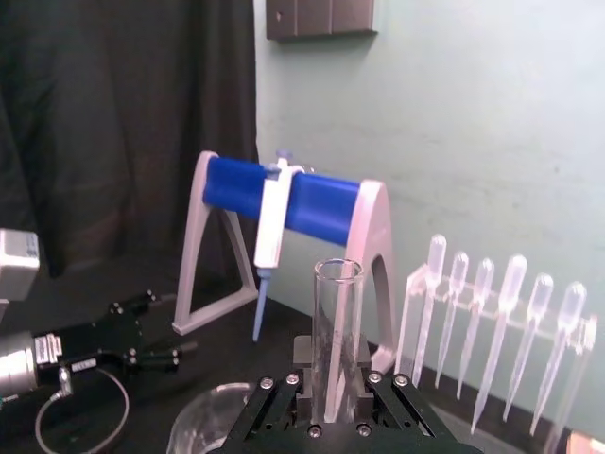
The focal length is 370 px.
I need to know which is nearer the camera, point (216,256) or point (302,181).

point (302,181)

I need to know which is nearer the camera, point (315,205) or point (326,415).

point (326,415)

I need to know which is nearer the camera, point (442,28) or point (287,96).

point (442,28)

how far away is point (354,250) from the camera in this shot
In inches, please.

15.0 in

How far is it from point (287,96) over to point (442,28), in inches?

14.7 in

